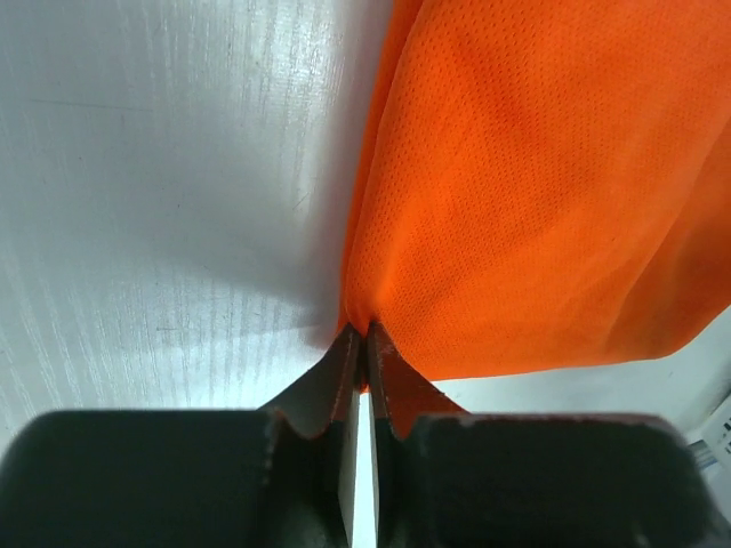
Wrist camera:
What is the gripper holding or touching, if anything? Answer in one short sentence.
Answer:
It is pinching the edge of an orange cloth.
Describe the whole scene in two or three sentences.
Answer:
A bright orange piece of fabric lies on a pale, shiny surface with faint streaks and scratches. Two dark gripper fingers reach in from the bottom of the view, with their tips closed on the fabric's edge. Part of a light-coloured object shows at the lower right edge.
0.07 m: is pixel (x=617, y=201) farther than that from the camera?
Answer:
Yes.
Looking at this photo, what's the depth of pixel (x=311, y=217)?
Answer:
Around 0.129 m.
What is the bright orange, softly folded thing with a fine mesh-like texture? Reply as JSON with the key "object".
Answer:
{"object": "cloth"}
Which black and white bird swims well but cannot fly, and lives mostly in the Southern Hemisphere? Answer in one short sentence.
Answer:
It is the penguin.
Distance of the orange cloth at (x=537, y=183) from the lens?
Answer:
Around 0.144 m.
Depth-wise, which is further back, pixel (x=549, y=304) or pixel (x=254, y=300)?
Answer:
Pixel (x=549, y=304).
